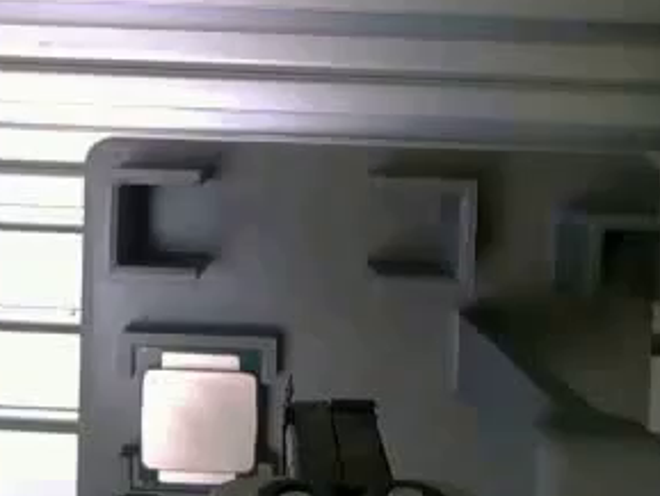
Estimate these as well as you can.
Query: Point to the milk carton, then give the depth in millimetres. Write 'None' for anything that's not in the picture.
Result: None
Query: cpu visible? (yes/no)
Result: Yes
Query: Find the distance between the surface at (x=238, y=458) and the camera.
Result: Roughly 339 mm
